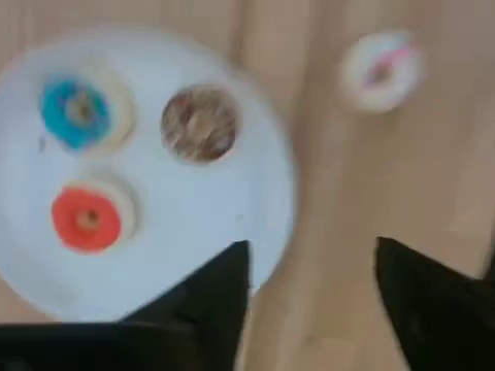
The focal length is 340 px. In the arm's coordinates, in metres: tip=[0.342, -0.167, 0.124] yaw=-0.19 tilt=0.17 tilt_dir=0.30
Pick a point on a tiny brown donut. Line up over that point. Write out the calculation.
Tiny brown donut: at (199, 114)
Where the gripper would land: (269, 173)
Offset right in the image ≈ -0.042 m
Offset up in the image ≈ 0.038 m
Image right, in the arm's axes = (cos(yaw), sin(yaw)) = (cos(-0.19), sin(-0.19)) = (0.982, -0.189)
Image up, in the arm's axes = (-sin(yaw), cos(yaw)) = (0.189, 0.982)
Move = offset right × image right + offset up × image up = -0.042 × (0.982, -0.189) + 0.038 × (0.189, 0.982) = (-0.034, 0.045) m
New position = tip + move = (0.342, -0.167) + (-0.034, 0.045) = (0.308, -0.122) m
Length of the move = √((-0.034)² + 0.045²) = 0.056 m
Lined up before moving (within 0.02 m)? 0.056 ≥ 0.02, so no
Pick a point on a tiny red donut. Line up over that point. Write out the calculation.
Tiny red donut: at (85, 211)
Where the gripper would land: (269, 173)
Offset right in the image ≈ -0.115 m
Offset up in the image ≈ -0.020 m
Image right, in the arm's axes = (cos(yaw), sin(yaw)) = (cos(-0.19), sin(-0.19)) = (0.982, -0.189)
Image up, in the arm's axes = (-sin(yaw), cos(yaw)) = (0.189, 0.982)
Move = offset right × image right + offset up × image up = -0.115 × (0.982, -0.189) + (-0.020) × (0.189, 0.982) = (-0.117, 0.002) m
New position = tip + move = (0.342, -0.167) + (-0.117, 0.002) = (0.225, -0.165) m
Length of the move = √((-0.117)² + 0.002²) = 0.117 m
Lined up before moving (within 0.02 m)? 0.117 ≥ 0.02, so no
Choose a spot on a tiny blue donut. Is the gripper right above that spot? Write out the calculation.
Tiny blue donut: at (73, 103)
Where the gripper would land: (269, 173)
Offset right in the image ≈ -0.111 m
Offset up in the image ≈ 0.045 m
Image right, in the arm's axes = (cos(yaw), sin(yaw)) = (cos(-0.19), sin(-0.19)) = (0.982, -0.189)
Image up, in the arm's axes = (-sin(yaw), cos(yaw)) = (0.189, 0.982)
Move = offset right × image right + offset up × image up = -0.111 × (0.982, -0.189) + 0.045 × (0.189, 0.982) = (-0.100, 0.065) m
New position = tip + move = (0.342, -0.167) + (-0.100, 0.065) = (0.242, -0.102) m
Length of the move = √((-0.100)² + 0.065²) = 0.119 m
Lined up (within 0.02 m)? 0.119 ≥ 0.02, so no
